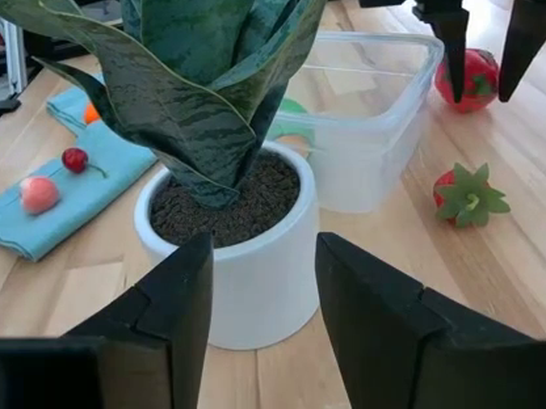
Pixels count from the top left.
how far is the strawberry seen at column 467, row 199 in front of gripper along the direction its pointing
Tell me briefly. It's 13.8 cm.
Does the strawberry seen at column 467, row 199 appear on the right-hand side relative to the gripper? yes
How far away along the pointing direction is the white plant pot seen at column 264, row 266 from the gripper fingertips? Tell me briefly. The white plant pot: 6.9 cm.
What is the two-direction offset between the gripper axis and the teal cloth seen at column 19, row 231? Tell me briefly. Shift 18.2 cm to the left and 10.8 cm down.
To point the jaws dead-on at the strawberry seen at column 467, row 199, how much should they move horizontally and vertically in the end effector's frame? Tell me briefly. Go 13.2 cm to the right and 4.7 cm down.
